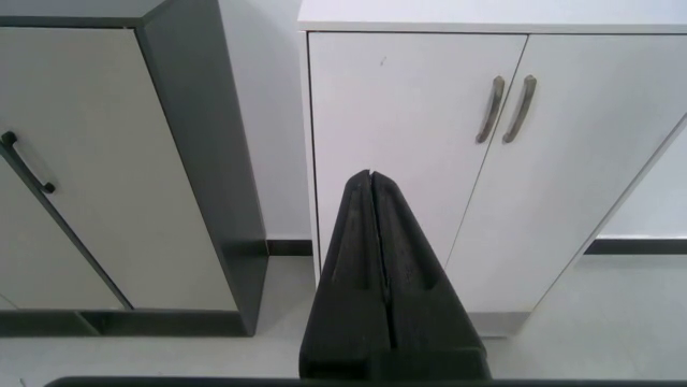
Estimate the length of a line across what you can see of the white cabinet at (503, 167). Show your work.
Physical span ≈ 48.4 cm
Endpoints: (309, 167), (648, 167)
Apparent span = 648 - 309 = 339 px
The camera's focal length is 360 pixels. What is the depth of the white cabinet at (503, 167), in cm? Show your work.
Depth = focal length · physical span / apparent span = 360 · 48.4 / 339 = 51.4 cm
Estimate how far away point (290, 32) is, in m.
0.63
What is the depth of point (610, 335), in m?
0.92
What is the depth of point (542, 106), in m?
0.44
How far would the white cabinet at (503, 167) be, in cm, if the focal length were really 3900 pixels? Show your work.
Depth = focal length · physical span / apparent span = 3900 · 48.4 / 339 = 556.8 cm
